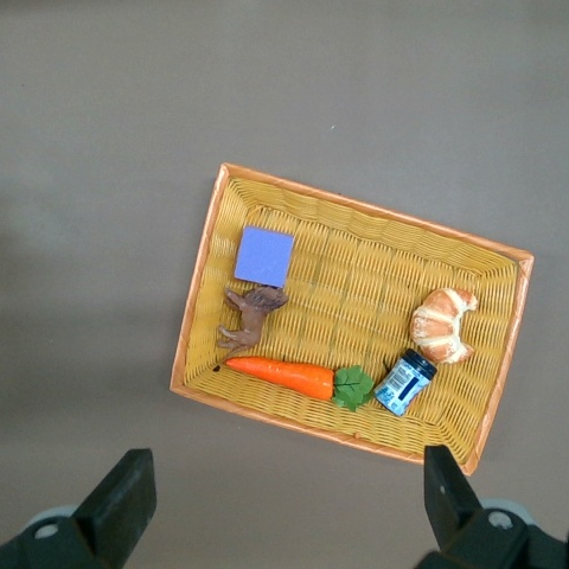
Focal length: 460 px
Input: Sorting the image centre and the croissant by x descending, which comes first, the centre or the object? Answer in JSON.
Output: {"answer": "the object"}
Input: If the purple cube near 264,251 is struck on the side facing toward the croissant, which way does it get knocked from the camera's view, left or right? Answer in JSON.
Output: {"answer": "left"}
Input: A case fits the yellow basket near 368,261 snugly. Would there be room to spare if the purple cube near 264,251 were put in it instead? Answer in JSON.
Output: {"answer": "yes"}
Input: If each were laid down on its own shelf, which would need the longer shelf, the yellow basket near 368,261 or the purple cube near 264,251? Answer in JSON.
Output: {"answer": "the yellow basket"}
